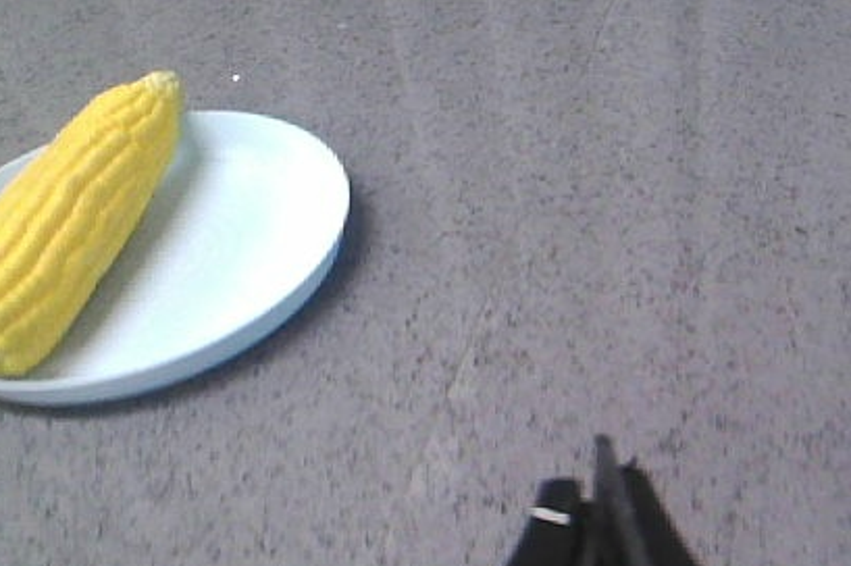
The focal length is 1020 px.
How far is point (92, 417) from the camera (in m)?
0.380
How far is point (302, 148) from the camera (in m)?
0.475
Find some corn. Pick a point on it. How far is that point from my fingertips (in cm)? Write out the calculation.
Where the fingertips would meet: at (606, 554), depth: about 11.7 cm
Corn: at (53, 225), depth: about 40.0 cm
Ahead = object depth - fingertip depth = 40.0 - 11.7 = 28.3 cm
Right of the fingertips: about -20.7 cm
Down from the fingertips: about -5.0 cm
Distance = sqrt(ahead^2 + right^2 + down^2) = sqrt(28.3^2 + (-20.7)^2 + (-5.0)^2) = 35.4 cm
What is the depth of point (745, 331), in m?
0.394
